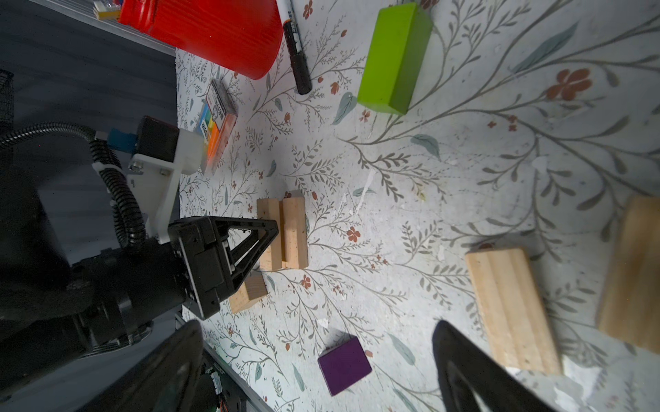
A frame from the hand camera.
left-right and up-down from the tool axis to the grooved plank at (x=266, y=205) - Left 0.057 m, down 0.036 m
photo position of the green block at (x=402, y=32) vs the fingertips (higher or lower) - Higher
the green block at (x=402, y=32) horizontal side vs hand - Right
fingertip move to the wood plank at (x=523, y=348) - Right 0.112 m, down 0.034 m, forward 0.015 m
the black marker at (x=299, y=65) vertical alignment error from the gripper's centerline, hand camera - Up 0.098 m
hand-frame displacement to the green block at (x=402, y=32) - Right 0.059 m, up 0.113 m, forward 0.124 m
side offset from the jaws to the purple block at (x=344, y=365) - Right 0.026 m
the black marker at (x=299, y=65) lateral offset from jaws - Left 0.017 m
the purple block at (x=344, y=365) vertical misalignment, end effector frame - Down 0.131 m
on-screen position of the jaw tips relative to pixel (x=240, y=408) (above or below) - Above
